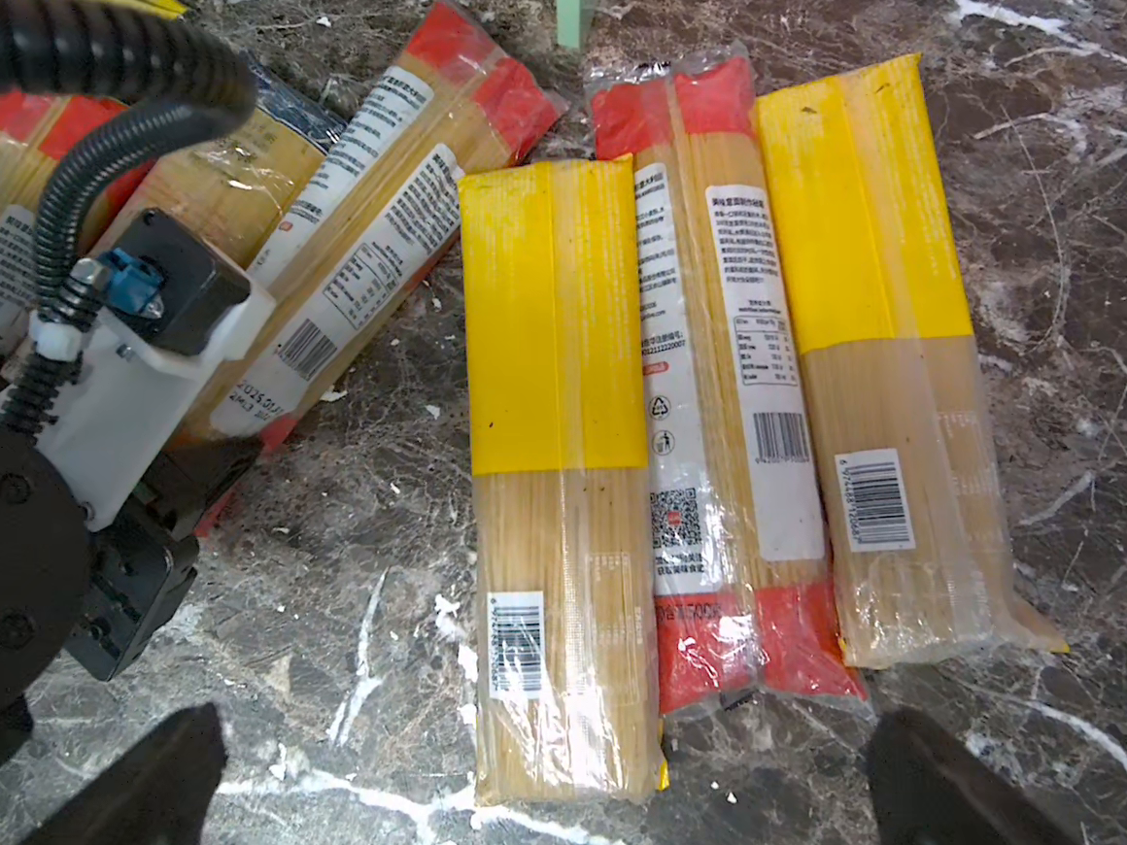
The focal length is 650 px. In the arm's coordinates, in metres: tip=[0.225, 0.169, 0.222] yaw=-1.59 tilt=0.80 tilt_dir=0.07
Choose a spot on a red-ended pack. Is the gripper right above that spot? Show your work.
Red-ended pack: at (386, 212)
Going straight down, the gripper lands at: (575, 657)
Gap right in the picture ≈ -0.088 m
Gap up in the picture ≈ 0.187 m
Picture right, in the arm's axes = (cos(yaw), sin(yaw)) = (cos(-1.59), sin(-1.59)) = (-0.019, -1.000)
Picture up, in the arm's axes = (-sin(yaw), cos(yaw)) = (1.000, -0.019)
Move = gap right · picture right + gap up · picture up = -0.088 · (-0.019, -1.000) + 0.187 · (1.000, -0.019) = (0.189, 0.084) m
New position = tip + move = (0.225, 0.169) + (0.189, 0.084) = (0.414, 0.253) m
Distance to move = √(0.189² + 0.084²) = 0.207 m
Lined up (within 0.02 m)? 0.207 ≥ 0.02, so no
